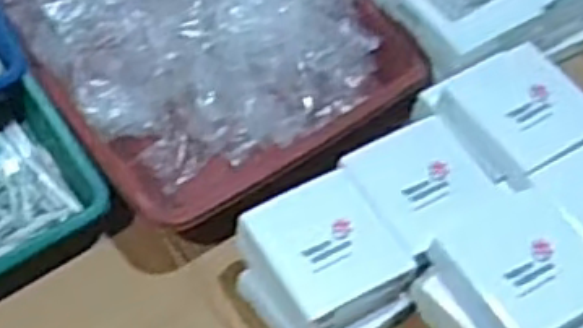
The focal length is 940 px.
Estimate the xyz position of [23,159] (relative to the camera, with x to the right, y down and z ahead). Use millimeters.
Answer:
(-194, -2, 662)

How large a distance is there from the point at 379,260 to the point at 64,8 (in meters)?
0.313

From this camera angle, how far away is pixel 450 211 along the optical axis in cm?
64.2

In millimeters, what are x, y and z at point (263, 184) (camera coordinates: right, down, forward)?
(-21, 15, 710)

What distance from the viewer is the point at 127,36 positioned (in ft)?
2.341

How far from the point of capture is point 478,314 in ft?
1.979

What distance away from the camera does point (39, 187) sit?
0.656 metres

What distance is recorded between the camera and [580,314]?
0.598 meters

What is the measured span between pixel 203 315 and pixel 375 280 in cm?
12.3

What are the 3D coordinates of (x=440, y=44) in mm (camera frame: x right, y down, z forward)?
(111, -90, 720)

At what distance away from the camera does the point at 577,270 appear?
61.0 cm

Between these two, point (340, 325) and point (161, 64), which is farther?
point (161, 64)

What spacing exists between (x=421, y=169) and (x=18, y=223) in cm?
28.2

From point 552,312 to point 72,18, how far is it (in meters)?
0.404

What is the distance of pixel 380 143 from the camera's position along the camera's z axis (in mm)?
673

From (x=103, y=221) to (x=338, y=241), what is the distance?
0.551ft

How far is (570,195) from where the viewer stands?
64.6 centimetres

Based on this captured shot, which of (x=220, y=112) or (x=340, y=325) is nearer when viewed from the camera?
(x=340, y=325)

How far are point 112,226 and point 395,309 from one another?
0.667ft

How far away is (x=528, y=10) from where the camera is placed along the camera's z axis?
28.79 inches
